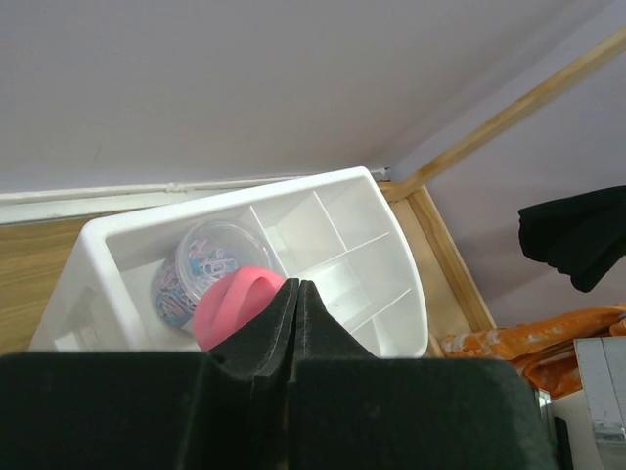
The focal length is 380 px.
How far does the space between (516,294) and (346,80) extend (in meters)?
0.575

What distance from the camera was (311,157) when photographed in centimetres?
65.6

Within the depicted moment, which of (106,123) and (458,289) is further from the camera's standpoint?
(458,289)

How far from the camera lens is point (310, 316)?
0.103m

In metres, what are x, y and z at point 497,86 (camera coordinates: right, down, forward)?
(0.349, -0.294, 0.729)

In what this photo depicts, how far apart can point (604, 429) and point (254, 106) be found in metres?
0.423

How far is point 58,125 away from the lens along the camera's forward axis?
34.2 cm

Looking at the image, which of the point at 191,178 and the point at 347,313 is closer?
the point at 347,313

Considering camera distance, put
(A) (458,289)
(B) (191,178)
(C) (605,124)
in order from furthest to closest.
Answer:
1. (A) (458,289)
2. (C) (605,124)
3. (B) (191,178)

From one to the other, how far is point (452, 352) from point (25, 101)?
0.647m

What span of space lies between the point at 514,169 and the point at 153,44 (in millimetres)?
681

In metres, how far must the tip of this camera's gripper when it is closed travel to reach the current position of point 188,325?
0.110

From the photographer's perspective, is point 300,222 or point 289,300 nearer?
point 289,300

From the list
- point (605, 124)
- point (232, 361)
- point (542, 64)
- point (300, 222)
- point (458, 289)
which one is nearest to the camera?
point (232, 361)

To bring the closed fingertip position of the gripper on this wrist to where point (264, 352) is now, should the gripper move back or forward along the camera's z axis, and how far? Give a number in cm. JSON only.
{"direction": "back", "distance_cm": 7.0}

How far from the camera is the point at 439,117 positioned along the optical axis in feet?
2.464

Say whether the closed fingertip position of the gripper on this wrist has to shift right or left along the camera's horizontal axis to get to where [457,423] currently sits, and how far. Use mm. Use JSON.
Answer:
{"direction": "right", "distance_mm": 18}

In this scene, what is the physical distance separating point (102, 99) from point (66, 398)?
375 mm

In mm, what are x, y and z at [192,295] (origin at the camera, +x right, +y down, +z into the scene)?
(-68, 31, 211)

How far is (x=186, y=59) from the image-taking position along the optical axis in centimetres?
33.8

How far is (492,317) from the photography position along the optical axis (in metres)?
0.828

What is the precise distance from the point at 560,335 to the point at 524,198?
33.1 centimetres

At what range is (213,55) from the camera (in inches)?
13.72

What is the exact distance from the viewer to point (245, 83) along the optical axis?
40.5 cm

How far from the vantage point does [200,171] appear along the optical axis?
534 mm

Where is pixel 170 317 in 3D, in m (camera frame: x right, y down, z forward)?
(-0.086, 0.046, 0.226)

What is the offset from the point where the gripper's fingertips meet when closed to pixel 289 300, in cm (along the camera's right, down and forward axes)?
(-0.2, 0.0, -3.1)
